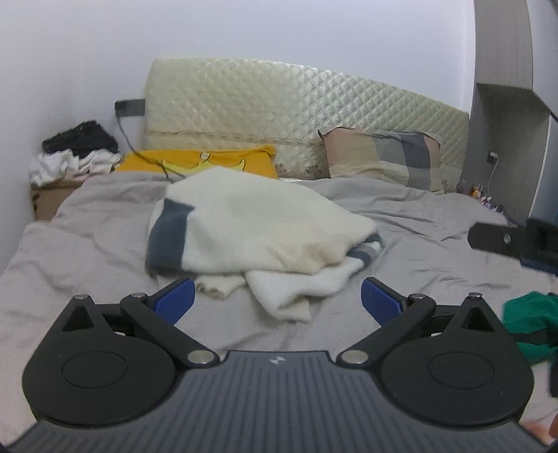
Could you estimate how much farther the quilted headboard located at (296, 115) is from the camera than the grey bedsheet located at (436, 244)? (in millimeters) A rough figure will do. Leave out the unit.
541
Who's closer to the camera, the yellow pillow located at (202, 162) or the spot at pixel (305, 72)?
yellow pillow located at (202, 162)
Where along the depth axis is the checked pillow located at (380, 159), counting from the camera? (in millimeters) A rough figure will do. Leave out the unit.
1034
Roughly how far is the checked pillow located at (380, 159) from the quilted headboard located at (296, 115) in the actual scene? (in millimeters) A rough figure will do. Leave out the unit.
416
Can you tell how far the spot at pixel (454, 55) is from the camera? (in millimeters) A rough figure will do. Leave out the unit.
1100
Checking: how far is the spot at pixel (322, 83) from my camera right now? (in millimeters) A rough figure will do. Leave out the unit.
1065
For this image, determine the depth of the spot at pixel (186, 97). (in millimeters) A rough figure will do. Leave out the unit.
1006
